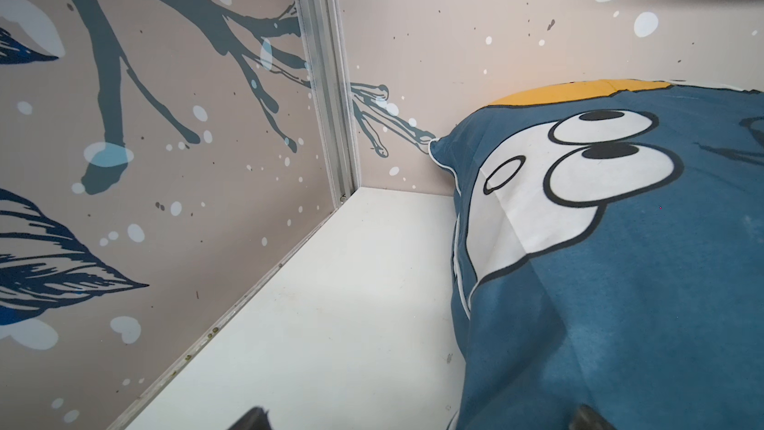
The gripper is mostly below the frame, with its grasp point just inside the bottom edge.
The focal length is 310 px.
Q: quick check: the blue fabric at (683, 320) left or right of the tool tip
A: Right.
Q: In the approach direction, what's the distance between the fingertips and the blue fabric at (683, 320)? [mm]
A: 12 mm.
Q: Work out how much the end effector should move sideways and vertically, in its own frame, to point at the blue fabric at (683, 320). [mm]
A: 82 mm right and 26 mm up.
